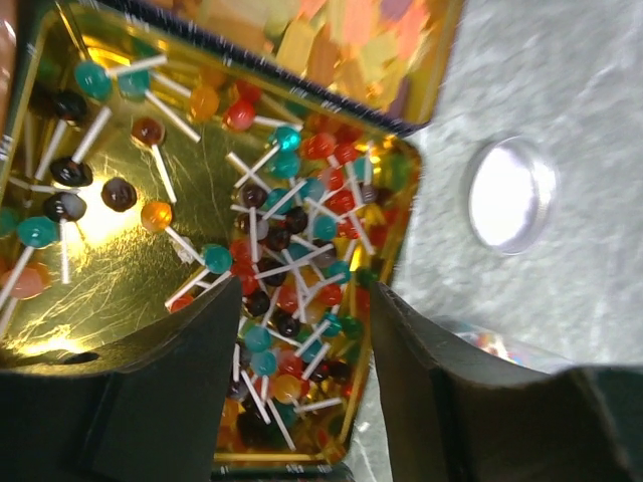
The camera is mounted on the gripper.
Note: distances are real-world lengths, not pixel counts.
| point x=461, y=165 ↔ point x=186, y=186 distance | 18.8 cm |
| point x=540, y=107 camera distance | 30.5 cm |
| point x=301, y=151 depth from viewpoint | 21.7 cm |
| point x=461, y=165/point x=187, y=269 farther from lens | point x=461, y=165 |
| 3D dist point x=218, y=159 to point x=187, y=269 | 6.0 cm |
| point x=387, y=279 range from camera | 20.4 cm |
| depth reading for point x=186, y=186 | 20.1 cm |
